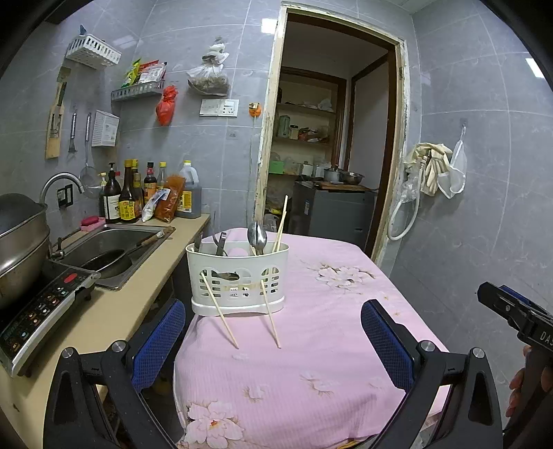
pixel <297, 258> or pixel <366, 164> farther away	pixel <366, 164>
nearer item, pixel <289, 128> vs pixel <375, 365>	pixel <375, 365>
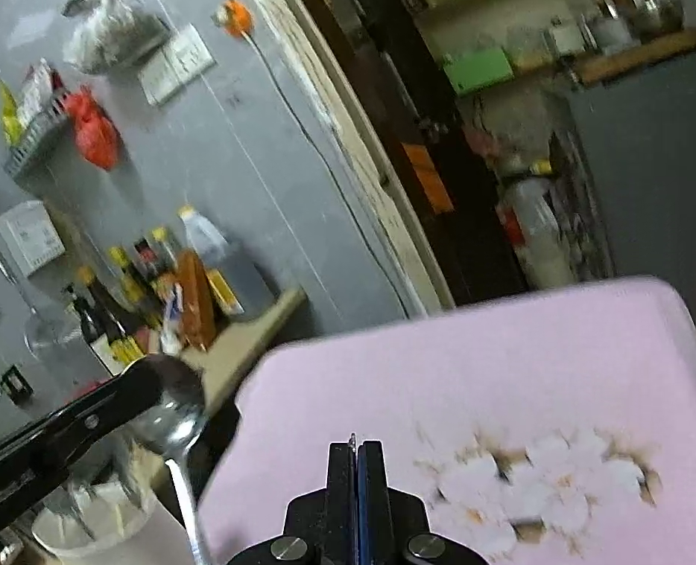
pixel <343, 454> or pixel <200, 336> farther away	pixel <200, 336>
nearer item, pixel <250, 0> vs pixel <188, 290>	pixel <250, 0>
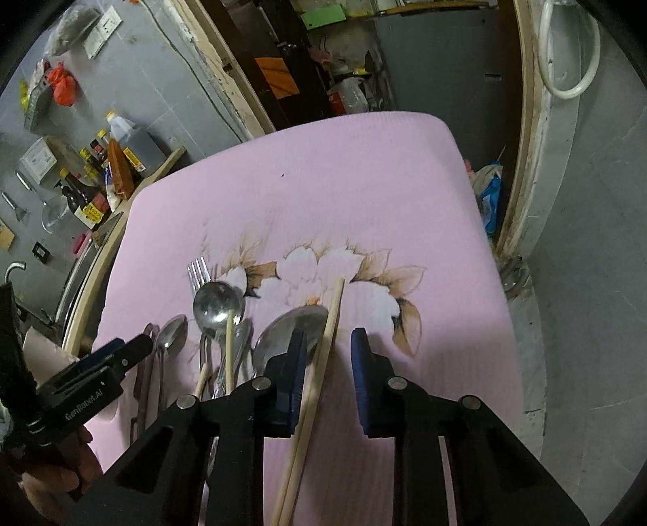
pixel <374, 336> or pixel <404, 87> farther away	pixel <404, 87>
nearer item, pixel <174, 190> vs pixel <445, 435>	pixel <445, 435>
